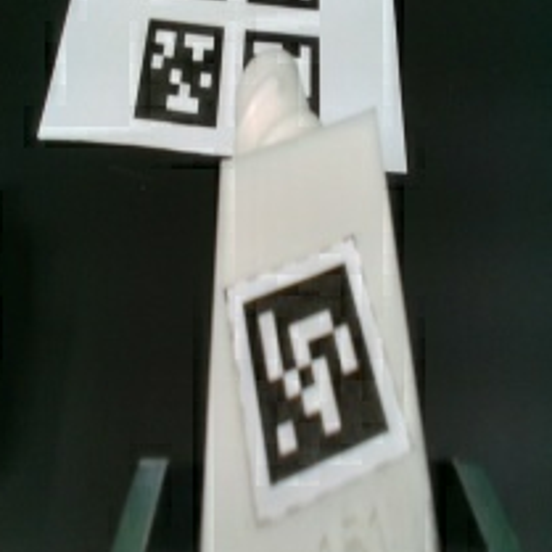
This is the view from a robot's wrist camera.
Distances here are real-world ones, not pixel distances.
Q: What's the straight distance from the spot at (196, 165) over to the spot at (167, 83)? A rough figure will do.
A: about 4 centimeters
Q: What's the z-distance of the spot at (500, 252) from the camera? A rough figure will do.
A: about 22 centimeters
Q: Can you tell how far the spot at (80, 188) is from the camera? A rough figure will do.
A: about 23 centimeters
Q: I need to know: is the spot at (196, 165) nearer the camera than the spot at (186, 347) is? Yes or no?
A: no
